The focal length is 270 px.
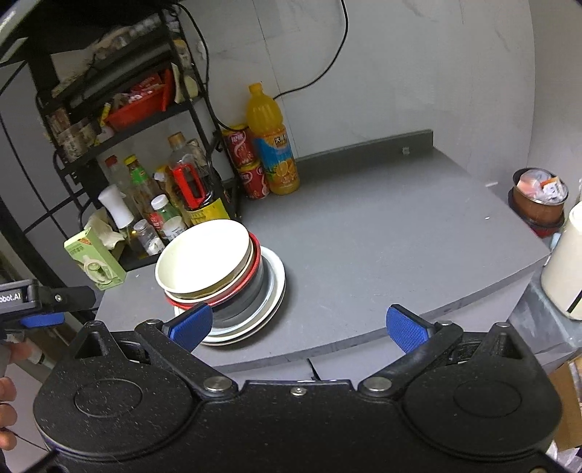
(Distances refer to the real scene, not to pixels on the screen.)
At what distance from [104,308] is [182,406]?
0.66m

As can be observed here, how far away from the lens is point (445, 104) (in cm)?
63.7

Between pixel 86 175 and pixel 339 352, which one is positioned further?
pixel 86 175

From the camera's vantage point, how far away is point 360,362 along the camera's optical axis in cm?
42.8

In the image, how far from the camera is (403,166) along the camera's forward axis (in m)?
0.64

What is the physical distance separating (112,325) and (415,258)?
0.63 metres

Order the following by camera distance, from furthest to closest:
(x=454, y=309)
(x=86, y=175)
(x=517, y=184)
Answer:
(x=517, y=184), (x=86, y=175), (x=454, y=309)

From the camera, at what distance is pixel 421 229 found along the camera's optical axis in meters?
0.47

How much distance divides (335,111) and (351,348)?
21.99 inches

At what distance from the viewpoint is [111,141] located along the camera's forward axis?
42.6 centimetres

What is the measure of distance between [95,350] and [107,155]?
0.74 meters

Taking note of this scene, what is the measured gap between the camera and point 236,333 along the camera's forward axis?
1.169ft

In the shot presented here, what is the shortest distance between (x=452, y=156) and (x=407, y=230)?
48.4 cm

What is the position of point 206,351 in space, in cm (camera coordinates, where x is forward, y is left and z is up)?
(38.7, 14.9, -17.3)

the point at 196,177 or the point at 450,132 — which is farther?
the point at 450,132

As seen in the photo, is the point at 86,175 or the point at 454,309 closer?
the point at 454,309

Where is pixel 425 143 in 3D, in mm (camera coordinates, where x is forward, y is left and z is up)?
(695, -370, 292)

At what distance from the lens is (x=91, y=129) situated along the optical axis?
0.49 metres

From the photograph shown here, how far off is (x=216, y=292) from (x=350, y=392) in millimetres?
292

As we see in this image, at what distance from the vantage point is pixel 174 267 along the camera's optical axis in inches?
14.26

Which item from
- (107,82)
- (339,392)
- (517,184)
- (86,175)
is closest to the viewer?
(339,392)

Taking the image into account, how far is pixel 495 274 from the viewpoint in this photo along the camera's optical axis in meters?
0.36

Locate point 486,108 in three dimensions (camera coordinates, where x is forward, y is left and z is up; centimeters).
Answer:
(64.9, -61.8, 44.2)
